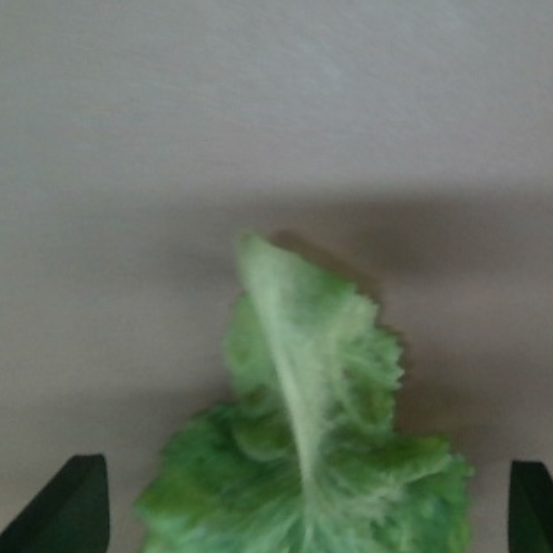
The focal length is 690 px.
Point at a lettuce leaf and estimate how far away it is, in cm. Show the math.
Position in the image: (306, 525)
Endpoints: (184, 426), (466, 536)
Span in the image = √((466 - 184)² + (536 - 426)²) = 303 px
True span ≈ 11.0 cm
Distance from the camera = focal length × true span / span in the image = 690 × 11.0 / 303 = 25.0 cm
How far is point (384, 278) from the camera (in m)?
0.235
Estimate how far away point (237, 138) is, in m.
0.229
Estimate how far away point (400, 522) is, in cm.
24.3
